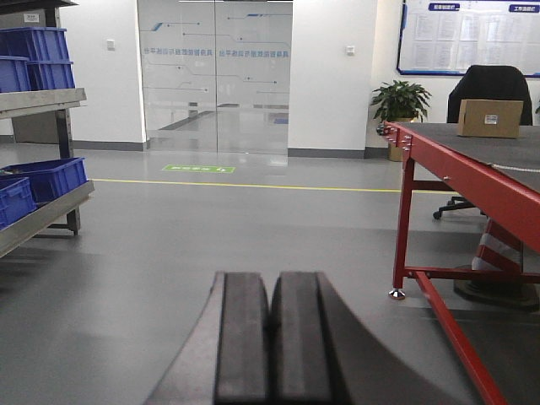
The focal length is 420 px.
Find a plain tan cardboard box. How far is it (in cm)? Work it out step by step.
Position in the image: (494, 118)
Edges: (459, 117), (519, 119)
Size in pixels = √((519 - 459)² + (119 - 117)²) = 60 px
Real size ≈ 24.8 cm
Distance from the camera = focal length × real size / size in pixels = 420 × 24.8 / 60 = 173.6 cm
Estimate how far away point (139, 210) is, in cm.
303.5
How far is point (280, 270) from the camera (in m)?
2.14
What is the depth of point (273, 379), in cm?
8.1
